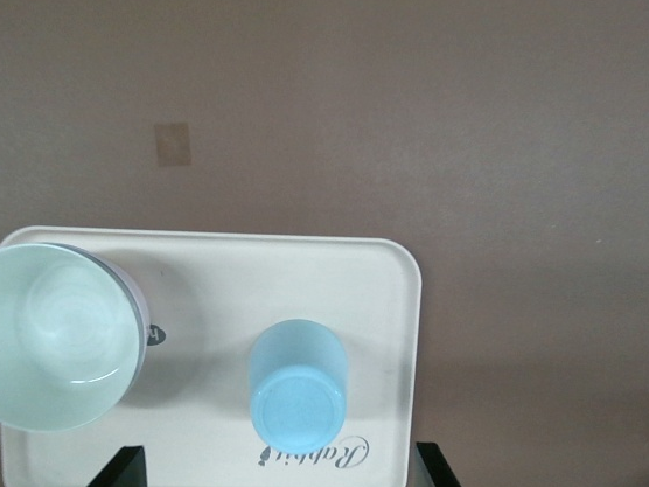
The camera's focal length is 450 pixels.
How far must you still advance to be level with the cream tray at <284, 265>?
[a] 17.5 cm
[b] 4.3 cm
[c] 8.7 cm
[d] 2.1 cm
a
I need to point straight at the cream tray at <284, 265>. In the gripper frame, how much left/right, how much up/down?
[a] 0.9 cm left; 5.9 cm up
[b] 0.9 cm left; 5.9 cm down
a
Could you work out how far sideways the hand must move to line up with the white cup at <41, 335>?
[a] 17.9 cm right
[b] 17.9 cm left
b
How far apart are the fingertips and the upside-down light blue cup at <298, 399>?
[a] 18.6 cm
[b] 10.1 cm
b
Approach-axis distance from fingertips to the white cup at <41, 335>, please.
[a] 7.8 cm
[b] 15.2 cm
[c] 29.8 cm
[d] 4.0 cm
b
